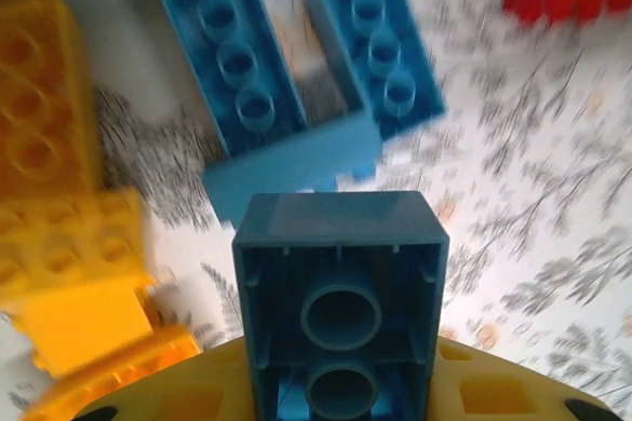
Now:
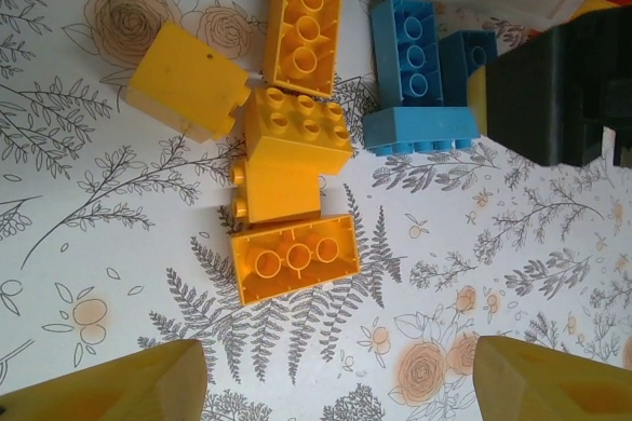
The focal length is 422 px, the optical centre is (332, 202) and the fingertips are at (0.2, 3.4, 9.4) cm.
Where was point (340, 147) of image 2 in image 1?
[122, 271]
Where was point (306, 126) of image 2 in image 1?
[52, 264]
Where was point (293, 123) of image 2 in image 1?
[36, 263]
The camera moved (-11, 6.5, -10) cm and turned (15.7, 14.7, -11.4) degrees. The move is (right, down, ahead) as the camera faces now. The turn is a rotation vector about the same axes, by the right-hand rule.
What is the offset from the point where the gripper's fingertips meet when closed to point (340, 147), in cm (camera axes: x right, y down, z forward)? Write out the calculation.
In image 1: (122, 271)
Lens distortion: small
Without the rotation = (122, 271) rotated by (-15.7, -14.7, 11.4) degrees = (-91, 356)
Shift in x = -91 - 340 = -431 px
Pixels from centre = -91 - 332 = -423 px
Depth = (focal length * move right - pixels from centre * move ahead) / shift = (422 * (-11) - (-423) * (-10)) / (-431) = (-4642 - 4230) / (-431) = -8872 / (-431) = 20.6 cm
Right of the camera = (x - centre x) * depth / focal length = (340 - 332) * 20.6 / 422 = 0.4 cm
Down from the camera = (y - centre y) * depth / focal length = (147 - 202) * 20.6 / 422 = -2.7 cm
From the fingertips = (right, down, depth) - fingertips = (0.4, -2.7, 20.6) - (0.2, 3.4, 9.4) = (0.2, -6.1, 11.2) cm
Would the fingertips close on that exact spot? no
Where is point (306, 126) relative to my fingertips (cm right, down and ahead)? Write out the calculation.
In image 1: (52, 264)
Lens distortion: small
Without the rotation = (52, 264) rotated by (-15.7, -14.7, 11.4) degrees = (-197, 332)
Shift in x = -197 - 306 = -503 px
Pixels from centre = -197 - 332 = -529 px
Depth = (focal length * move right - pixels from centre * move ahead) / shift = (422 * (-11) - (-529) * (-10)) / (-503) = (-4642 - 5290) / (-503) = -9932 / (-503) = 19.7 cm
Right of the camera = (x - centre x) * depth / focal length = (306 - 332) * 19.7 / 422 = -1.2 cm
Down from the camera = (y - centre y) * depth / focal length = (126 - 202) * 19.7 / 422 = -3.5 cm
From the fingertips = (right, down, depth) - fingertips = (-1.2, -3.5, 19.7) - (0.2, 3.4, 9.4) = (-1.4, -6.9, 10.3) cm
Would the fingertips close on that exact spot? no
